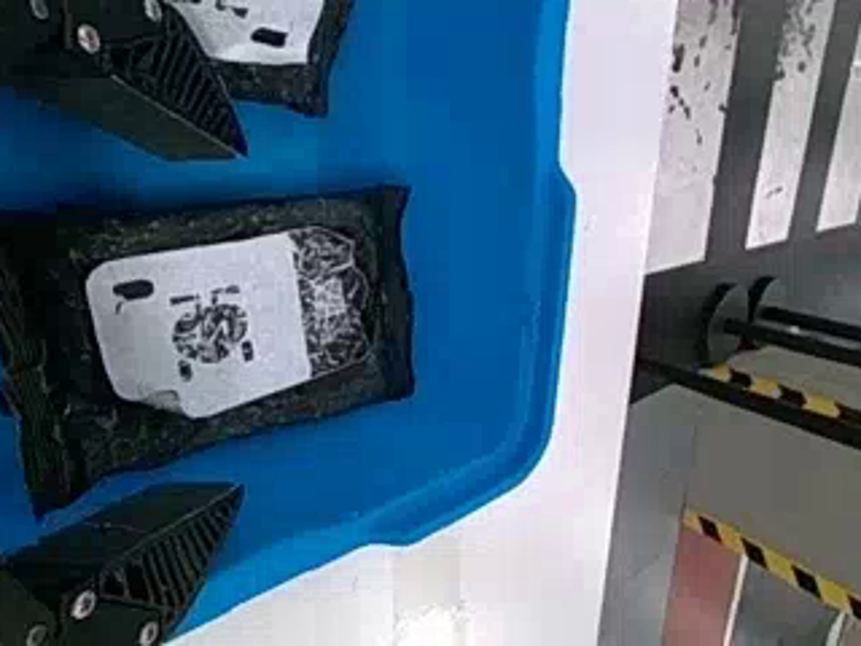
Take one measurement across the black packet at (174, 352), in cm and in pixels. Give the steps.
True size ≈ 13.7 cm
Endpoints: (4, 363), (409, 338)
Size in pixels = √((409 − 4)² + (363 − 338)²) = 406 px
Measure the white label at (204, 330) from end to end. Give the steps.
True size ≈ 6.3 cm
Endpoints: (100, 347), (300, 316)
Size in pixels = √((300 − 100)² + (347 − 316)²) = 202 px
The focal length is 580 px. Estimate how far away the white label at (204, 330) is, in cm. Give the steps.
Depth = focal length × true size / size in pixels = 580 × 6.3 / 202 = 18.1 cm
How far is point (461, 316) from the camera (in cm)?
24.0
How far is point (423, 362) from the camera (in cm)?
25.5
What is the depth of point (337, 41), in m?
0.200
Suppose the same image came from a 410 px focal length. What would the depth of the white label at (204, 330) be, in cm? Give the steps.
Depth = focal length × true size / size in pixels = 410 × 6.3 / 202 = 12.8 cm
